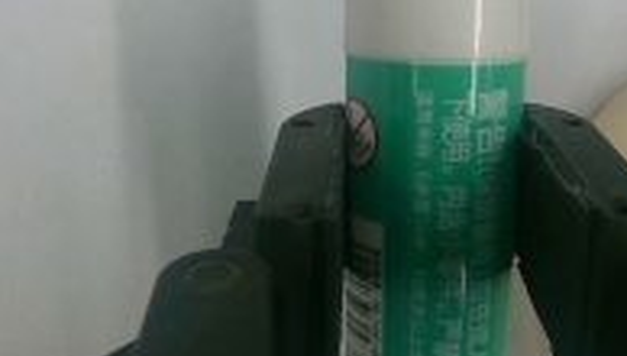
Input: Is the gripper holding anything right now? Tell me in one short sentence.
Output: Yes, it is holding a green tube with a whitish top between its two jaws.
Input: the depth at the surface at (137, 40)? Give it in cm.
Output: 14.3 centimeters
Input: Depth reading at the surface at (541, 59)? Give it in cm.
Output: 17.1 centimeters
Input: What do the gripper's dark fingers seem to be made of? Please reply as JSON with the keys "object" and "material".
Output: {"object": "gripper fingers", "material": "plastic"}
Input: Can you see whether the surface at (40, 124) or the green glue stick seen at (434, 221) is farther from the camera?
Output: the surface at (40, 124)
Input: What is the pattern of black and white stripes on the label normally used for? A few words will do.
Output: Scanning to identify the product
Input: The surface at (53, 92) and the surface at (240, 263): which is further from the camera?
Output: the surface at (53, 92)
